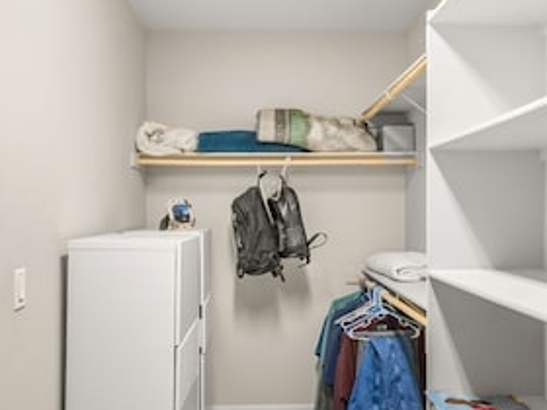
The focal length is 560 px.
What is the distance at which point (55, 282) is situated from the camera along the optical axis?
6.43 ft

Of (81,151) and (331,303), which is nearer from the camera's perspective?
(81,151)

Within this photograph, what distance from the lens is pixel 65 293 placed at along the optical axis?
2043 millimetres

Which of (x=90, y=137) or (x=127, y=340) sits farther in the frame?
(x=90, y=137)

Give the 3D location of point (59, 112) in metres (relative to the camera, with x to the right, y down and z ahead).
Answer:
(-0.78, -0.34, 2.06)

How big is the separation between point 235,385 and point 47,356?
188 cm

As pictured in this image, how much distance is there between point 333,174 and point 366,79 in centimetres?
67

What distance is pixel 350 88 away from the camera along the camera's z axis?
367 cm

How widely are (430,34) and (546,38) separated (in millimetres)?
354

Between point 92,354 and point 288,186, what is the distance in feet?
5.91

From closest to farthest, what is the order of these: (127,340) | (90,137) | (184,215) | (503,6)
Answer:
(503,6) < (127,340) < (90,137) < (184,215)

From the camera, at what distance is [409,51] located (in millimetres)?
3554

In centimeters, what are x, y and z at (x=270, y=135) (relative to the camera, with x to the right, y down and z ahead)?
(-2, -41, 332)

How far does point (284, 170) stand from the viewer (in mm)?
3528

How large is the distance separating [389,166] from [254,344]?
1.44m

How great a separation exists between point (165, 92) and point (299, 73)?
884 mm

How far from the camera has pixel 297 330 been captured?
358 centimetres

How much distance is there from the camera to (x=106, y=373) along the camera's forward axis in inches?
77.8

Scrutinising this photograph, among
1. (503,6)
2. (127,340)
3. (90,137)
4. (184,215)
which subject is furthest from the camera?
(184,215)

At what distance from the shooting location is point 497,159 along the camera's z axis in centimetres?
177

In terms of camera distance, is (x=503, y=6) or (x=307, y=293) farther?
(x=307, y=293)

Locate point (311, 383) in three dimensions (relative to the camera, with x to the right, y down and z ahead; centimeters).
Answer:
(25, 116, 357)

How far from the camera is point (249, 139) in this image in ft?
11.2
